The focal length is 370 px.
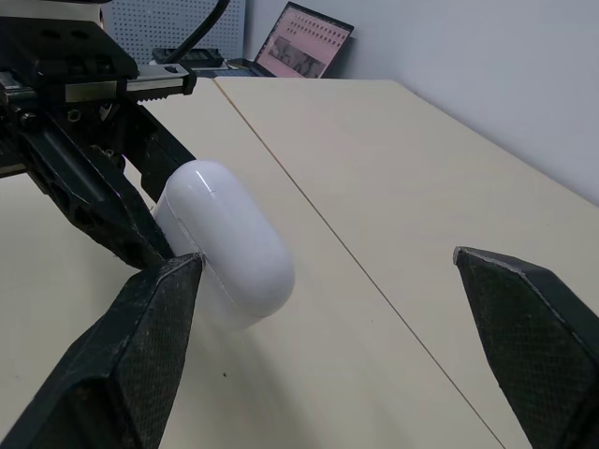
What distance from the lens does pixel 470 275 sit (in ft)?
0.31

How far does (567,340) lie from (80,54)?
0.16m

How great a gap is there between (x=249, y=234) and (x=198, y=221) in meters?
0.01

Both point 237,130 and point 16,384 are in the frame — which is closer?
point 16,384

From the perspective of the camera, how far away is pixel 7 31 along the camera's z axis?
0.12 m

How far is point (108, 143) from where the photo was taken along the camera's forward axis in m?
0.15

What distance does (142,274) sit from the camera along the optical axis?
0.08 m

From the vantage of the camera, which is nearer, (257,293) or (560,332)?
(560,332)

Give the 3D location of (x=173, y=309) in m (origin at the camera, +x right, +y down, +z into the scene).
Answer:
(-0.028, 0.019, 0.081)

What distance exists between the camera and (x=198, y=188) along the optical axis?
10.6 cm

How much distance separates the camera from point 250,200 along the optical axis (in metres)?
0.11

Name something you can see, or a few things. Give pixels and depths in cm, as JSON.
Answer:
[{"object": "case", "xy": [226, 238], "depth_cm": 10.1}]

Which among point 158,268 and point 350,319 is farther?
point 350,319

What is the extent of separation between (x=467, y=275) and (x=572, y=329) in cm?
3.6

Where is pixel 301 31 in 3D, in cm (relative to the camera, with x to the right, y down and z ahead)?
(0.3, -49.2, 91.9)

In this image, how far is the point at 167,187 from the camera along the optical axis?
111 mm

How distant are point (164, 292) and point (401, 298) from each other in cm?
24.1

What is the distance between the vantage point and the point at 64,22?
0.13m
